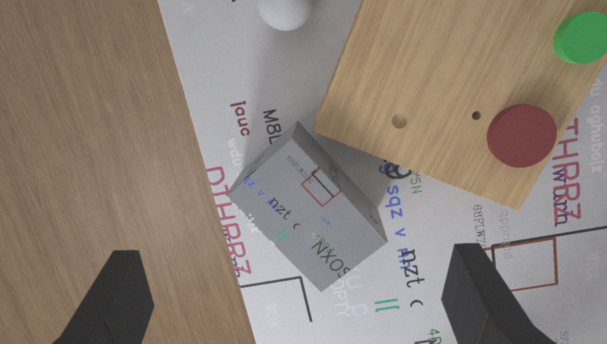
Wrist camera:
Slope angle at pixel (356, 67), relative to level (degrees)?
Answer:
Around 0°.
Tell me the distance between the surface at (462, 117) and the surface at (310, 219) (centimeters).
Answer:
Around 13.4 centimetres.
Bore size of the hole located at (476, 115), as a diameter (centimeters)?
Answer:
Around 0.7 centimetres.
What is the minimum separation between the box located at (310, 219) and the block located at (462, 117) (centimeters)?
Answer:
Around 1.0 centimetres.
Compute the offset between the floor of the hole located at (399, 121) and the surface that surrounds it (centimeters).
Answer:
Around 0.4 centimetres.
